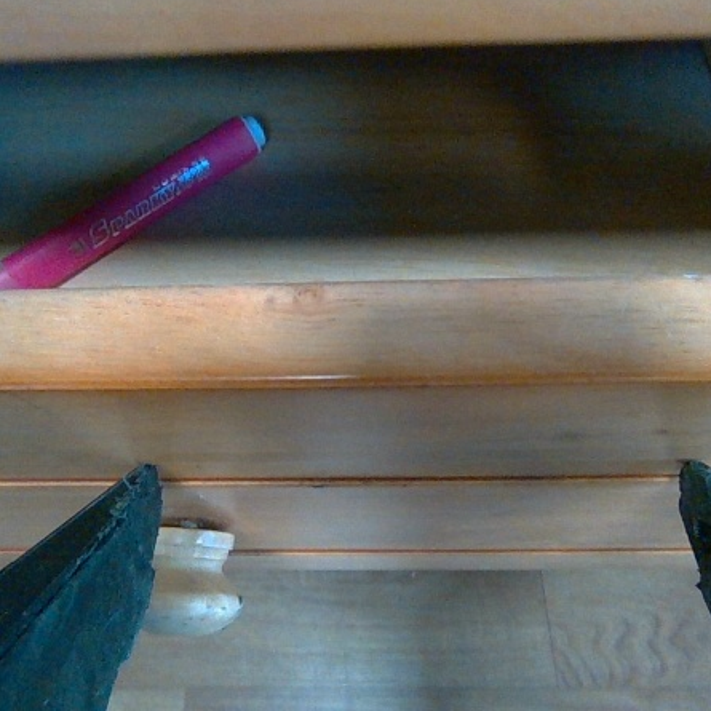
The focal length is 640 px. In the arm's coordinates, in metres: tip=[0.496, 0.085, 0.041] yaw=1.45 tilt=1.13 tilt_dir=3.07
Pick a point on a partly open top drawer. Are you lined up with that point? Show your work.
Partly open top drawer: pixel (326, 337)
Spot straight below the gripper: (407, 477)
Offset right in the picture ~ -0.009 m
Offset up in the picture ~ 0.003 m
Picture right, in the arm's axes = (cos(yaw), sin(yaw)) = (cos(1.45), sin(1.45)) = (0.121, 0.993)
Picture up, in the arm's axes = (-sin(yaw), cos(yaw)) = (-0.993, 0.121)
Move = offset right * picture right + offset up * picture up = -0.009 * (0.121, 0.993) + 0.003 * (-0.993, 0.121) = (-0.004, -0.009) m
Goal = tip + move = (0.496, 0.085) + (-0.004, -0.009) = (0.492, 0.076) m
Distance to move = sqrt((-0.004)**2 + (-0.009)**2) = 0.010 m
Lined up (within 0.02 m)? 0.010 < 0.02, so yes
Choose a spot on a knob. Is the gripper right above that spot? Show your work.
Knob: pixel (195, 580)
Spot straight below the gripper: (407, 477)
Offset right in the picture ~ -0.037 m
Offset up in the picture ~ -0.013 m
Picture right, in the arm's axes = (cos(yaw), sin(yaw)) = (cos(1.45), sin(1.45)) = (0.121, 0.993)
Picture up, in the arm's axes = (-sin(yaw), cos(yaw)) = (-0.993, 0.121)
Move = offset right * picture right + offset up * picture up = -0.037 * (0.121, 0.993) + (-0.013) * (-0.993, 0.121) = (0.008, -0.038) m
Goal = tip + move = (0.496, 0.085) + (0.008, -0.038) = (0.504, 0.047) m
Distance to move = sqrt(0.008**2 + (-0.038)**2) = 0.039 m
Lined up (within 0.02 m)? 0.039 >= 0.02, so no
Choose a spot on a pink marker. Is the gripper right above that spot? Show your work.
Pink marker: pixel (112, 219)
Spot straight below the gripper: (407, 477)
Offset right in the picture ~ -0.098 m
Offset up in the picture ~ 0.114 m
Picture right, in the arm's axes = (cos(yaw), sin(yaw)) = (cos(1.45), sin(1.45)) = (0.121, 0.993)
Picture up, in the arm's axes = (-sin(yaw), cos(yaw)) = (-0.993, 0.121)
Move = offset right * picture right + offset up * picture up = -0.098 * (0.121, 0.993) + 0.114 * (-0.993, 0.121) = (-0.125, -0.084) m
Goal = tip + move = (0.496, 0.085) + (-0.125, -0.084) = (0.371, 0.001) m
Distance to move = sqrt((-0.125)**2 + (-0.084)**2) = 0.151 m
Lined up (within 0.02 m)? 0.151 >= 0.02, so no
